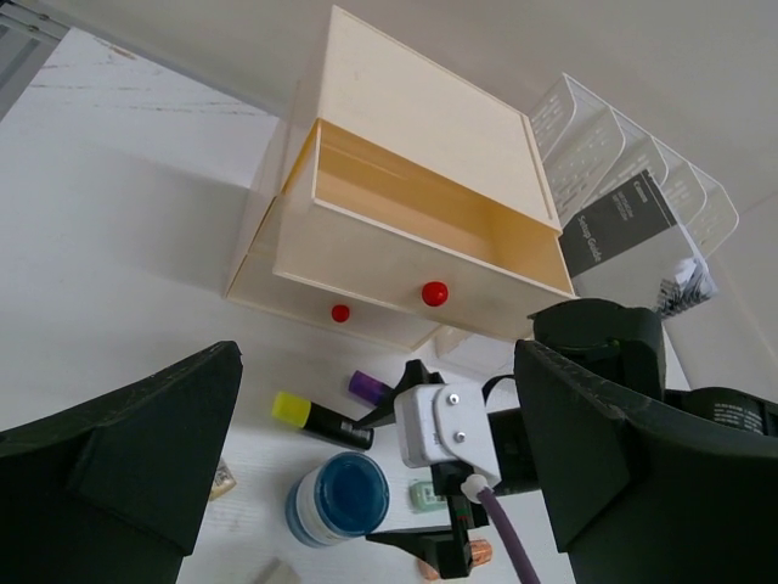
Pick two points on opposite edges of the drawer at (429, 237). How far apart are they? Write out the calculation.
Actual span ≈ 10.7 cm
Edges: (397, 309), (455, 182)
Apparent span = √((455 − 397)² + (309 − 182)²) = 140 px
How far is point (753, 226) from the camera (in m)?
0.88
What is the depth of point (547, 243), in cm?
40.9
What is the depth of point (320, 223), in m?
0.28
